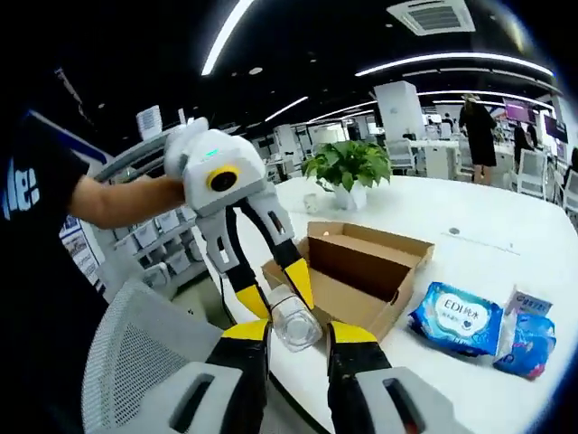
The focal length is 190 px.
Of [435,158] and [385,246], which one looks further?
[435,158]

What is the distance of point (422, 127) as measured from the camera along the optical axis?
4.063m

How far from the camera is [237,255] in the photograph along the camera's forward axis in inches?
6.81

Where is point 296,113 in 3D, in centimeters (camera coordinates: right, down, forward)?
(-2.0, -394.4, 546.6)

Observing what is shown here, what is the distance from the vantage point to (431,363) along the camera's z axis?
191mm

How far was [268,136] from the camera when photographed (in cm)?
599.1

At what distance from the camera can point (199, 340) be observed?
247 mm

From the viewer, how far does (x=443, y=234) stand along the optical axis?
0.457 m

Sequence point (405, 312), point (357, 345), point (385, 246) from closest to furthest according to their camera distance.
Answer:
point (357, 345) → point (405, 312) → point (385, 246)

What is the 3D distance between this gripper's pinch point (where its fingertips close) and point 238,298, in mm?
73

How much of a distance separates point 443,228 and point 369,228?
0.870ft

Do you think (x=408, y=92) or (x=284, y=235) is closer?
(x=284, y=235)

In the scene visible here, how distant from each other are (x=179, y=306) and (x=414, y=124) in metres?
6.378

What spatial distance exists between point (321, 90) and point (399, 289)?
18.896 ft

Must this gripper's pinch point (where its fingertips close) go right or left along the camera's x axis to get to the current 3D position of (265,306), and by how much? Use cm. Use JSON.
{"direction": "left", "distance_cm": 4.0}

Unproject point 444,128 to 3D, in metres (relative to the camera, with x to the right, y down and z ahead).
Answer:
(4.007, -2.809, 3.444)

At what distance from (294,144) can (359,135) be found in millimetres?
2193

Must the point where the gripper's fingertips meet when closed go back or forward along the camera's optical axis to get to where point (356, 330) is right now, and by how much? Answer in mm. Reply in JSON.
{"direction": "back", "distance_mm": 38}

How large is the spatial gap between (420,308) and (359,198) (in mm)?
610

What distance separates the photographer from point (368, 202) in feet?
2.711

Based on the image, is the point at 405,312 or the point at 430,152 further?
the point at 430,152

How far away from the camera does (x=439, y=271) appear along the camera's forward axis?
0.350 metres

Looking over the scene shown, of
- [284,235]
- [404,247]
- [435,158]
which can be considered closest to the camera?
[284,235]

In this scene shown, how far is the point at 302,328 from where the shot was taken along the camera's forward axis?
117 millimetres

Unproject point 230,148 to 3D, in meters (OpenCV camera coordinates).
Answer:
(-0.051, -0.064, 0.131)

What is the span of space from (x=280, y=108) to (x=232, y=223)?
20.059 ft

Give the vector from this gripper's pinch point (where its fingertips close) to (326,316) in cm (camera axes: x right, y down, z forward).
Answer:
(3.5, 7.9, 15.2)
